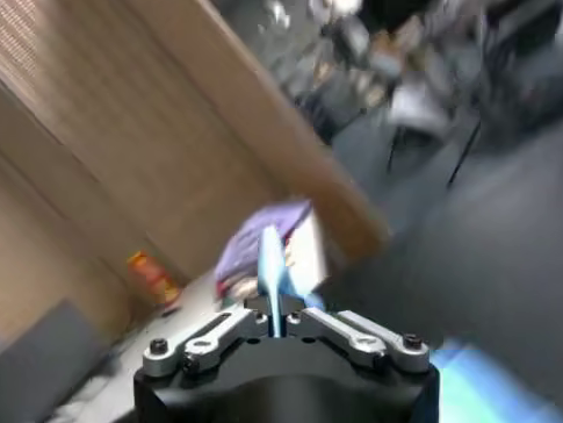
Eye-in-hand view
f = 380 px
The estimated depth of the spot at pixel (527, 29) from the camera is 339 centimetres.
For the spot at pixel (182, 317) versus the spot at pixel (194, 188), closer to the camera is the spot at pixel (182, 317).
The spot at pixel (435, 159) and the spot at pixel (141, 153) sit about 224 centimetres from each other.
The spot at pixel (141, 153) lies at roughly 133 centimetres from the camera.
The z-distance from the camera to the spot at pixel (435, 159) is 285 centimetres.
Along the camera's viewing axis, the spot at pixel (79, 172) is 130 centimetres out.
